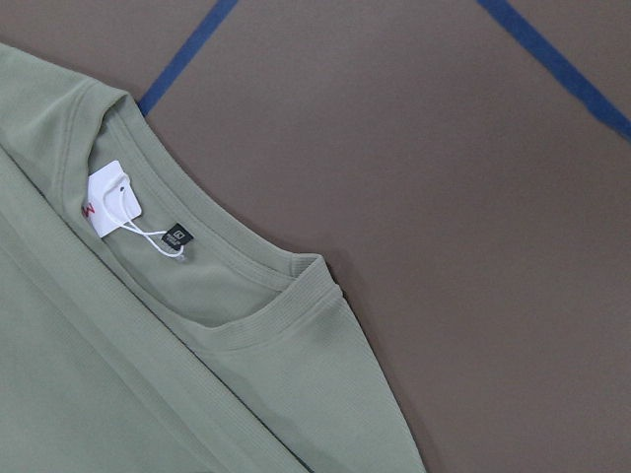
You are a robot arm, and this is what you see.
Which one is closer up, the collar near (x=286, y=295) or point (x=610, y=108)?
Answer: The nearer one is point (x=610, y=108).
What is the depth value of point (x=97, y=30)? No need to be exact.
Answer: 29 cm, roughly.
Distance of point (x=595, y=402) from the lens? No need to be exact.
Answer: Its depth is about 24 cm.
